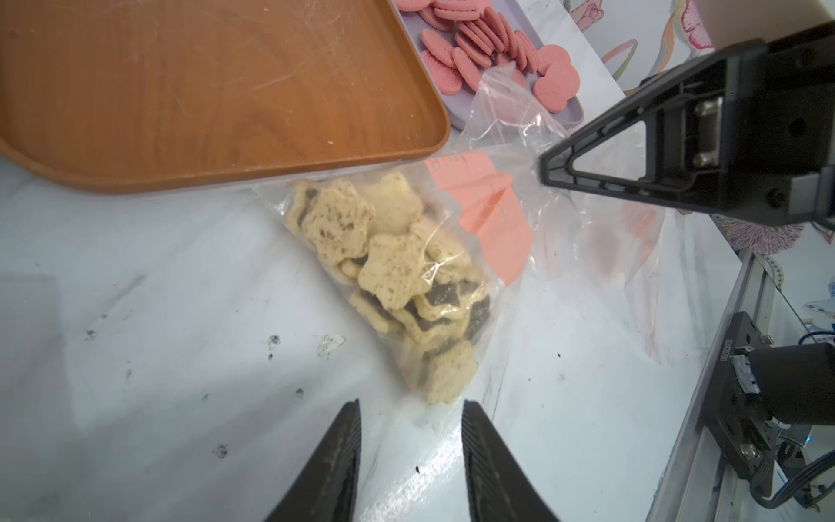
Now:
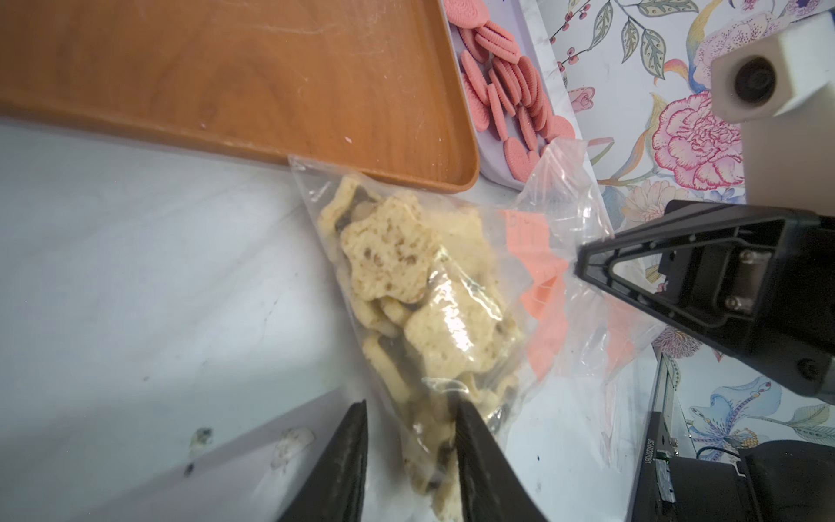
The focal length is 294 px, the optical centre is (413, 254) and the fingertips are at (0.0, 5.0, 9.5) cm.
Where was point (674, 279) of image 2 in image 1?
[649, 157]
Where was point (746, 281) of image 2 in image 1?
[708, 133]
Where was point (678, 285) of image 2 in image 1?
[653, 161]
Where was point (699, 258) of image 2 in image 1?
[662, 127]
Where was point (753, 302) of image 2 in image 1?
[718, 153]
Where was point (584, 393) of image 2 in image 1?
[617, 300]
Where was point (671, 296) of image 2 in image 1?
[650, 175]
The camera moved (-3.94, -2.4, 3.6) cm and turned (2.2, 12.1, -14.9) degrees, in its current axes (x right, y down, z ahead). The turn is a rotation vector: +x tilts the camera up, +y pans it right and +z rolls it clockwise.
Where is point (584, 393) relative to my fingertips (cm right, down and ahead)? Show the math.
In image 1: (617, 300)
Lens distortion: small
Corrected for the turn = (617, 300) rotated by (-2.2, -12.1, 14.9) degrees = (520, 345)
Shift in x = 520 - 584 = -64 px
Pixels from centre = 520 - 413 = 107 px
Depth = (focal length * move right - pixels from centre * move ahead) / shift = (294 * (-3.94) - 107 * 3.6) / (-64) = (-1158.36 - 385.2) / (-64) = -1543.56 / (-64) = 24.1 cm
Right of the camera: about 14.1 cm
Down from the camera: about 10.8 cm
From the fingertips = (right, down, depth) - fingertips = (14.1, 10.8, 24.1) - (0.0, 5.0, 9.5) = (14.1, 5.8, 14.6) cm
Between the fingers? no
